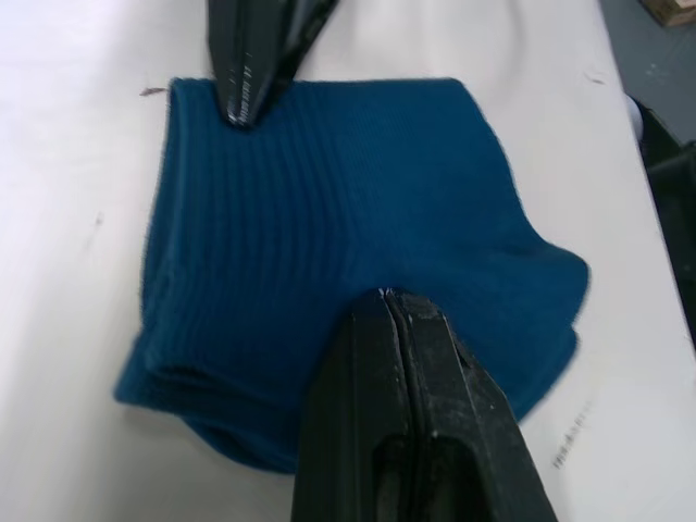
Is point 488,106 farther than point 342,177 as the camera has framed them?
Yes

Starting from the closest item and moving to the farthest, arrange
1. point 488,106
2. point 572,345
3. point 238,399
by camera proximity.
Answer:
1. point 238,399
2. point 572,345
3. point 488,106

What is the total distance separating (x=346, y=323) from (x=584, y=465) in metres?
0.07

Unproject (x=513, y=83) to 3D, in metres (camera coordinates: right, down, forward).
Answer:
(0.057, -0.061, 0.146)

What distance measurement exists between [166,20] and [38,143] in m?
0.06

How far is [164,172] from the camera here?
0.11 meters

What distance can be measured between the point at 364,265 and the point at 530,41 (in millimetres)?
120

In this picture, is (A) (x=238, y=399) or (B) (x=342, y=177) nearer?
(A) (x=238, y=399)

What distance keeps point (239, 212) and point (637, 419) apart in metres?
0.11

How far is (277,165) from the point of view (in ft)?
0.34

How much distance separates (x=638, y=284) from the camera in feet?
0.40

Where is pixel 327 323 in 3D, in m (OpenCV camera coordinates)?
(-0.004, 0.013, 0.089)

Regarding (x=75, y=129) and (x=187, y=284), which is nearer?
(x=187, y=284)

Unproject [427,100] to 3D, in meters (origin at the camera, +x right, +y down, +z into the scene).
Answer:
(0.024, -0.048, 0.128)

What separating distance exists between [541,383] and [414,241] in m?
0.04

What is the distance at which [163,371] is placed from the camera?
86mm

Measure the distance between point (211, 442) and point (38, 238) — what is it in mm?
67

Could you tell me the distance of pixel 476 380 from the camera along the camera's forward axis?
64mm

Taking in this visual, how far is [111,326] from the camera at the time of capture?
0.10 m

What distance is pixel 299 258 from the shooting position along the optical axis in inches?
3.69

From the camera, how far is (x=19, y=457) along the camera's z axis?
0.09 m

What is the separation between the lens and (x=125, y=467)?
3.41 inches

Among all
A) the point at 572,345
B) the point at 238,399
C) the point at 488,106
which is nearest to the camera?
the point at 238,399
